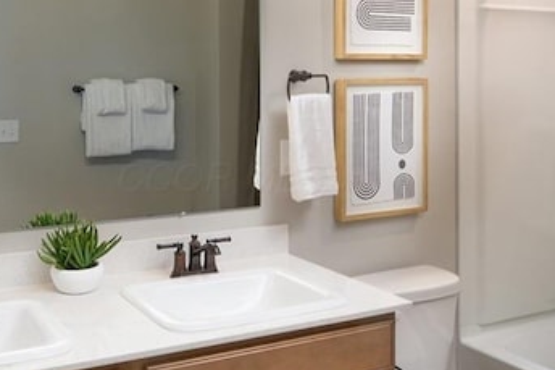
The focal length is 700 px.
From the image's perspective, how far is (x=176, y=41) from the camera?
7.41 ft

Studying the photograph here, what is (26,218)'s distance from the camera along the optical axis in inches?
79.8

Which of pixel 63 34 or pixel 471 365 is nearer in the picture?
pixel 63 34

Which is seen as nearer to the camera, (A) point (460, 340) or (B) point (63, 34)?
(B) point (63, 34)

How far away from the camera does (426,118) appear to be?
9.14ft

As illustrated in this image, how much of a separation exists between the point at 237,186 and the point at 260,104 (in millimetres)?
291

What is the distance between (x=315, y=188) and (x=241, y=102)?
383 mm

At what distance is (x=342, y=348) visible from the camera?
6.12 feet

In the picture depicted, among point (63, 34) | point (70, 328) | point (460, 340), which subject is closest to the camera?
point (70, 328)

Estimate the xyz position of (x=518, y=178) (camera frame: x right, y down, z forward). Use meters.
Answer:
(1.02, -0.03, 3.07)

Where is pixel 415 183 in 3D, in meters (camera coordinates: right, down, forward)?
(0.53, -0.01, 2.77)

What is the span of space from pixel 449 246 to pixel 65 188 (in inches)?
62.6

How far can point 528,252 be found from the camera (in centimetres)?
313

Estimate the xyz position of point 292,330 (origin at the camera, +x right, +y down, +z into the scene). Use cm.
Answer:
(4, 36, 176)

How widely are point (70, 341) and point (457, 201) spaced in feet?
6.05

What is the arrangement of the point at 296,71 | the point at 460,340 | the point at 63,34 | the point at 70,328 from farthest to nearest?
the point at 460,340 > the point at 296,71 > the point at 63,34 > the point at 70,328

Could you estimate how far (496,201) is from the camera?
3.02 meters

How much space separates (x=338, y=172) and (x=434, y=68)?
0.63 metres

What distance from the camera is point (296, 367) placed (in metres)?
1.79

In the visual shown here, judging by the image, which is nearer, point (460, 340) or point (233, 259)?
point (233, 259)

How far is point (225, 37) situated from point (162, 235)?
0.69 meters

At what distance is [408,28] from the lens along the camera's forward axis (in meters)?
2.70

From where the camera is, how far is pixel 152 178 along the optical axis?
88.2 inches
